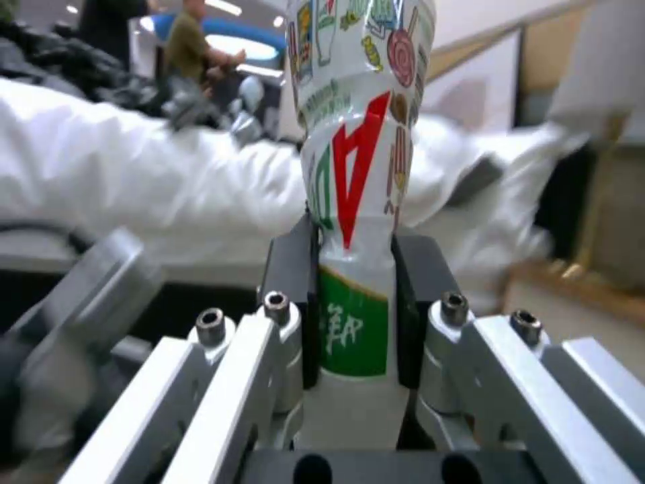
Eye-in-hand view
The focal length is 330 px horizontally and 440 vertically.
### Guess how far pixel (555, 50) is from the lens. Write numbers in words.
One hundred sixteen centimetres

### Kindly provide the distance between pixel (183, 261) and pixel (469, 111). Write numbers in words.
One hundred twenty-six centimetres

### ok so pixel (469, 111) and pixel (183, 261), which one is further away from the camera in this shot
Pixel (469, 111)

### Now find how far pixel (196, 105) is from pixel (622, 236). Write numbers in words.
One hundred seventeen centimetres

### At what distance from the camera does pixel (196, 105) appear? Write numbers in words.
Sixty-four centimetres

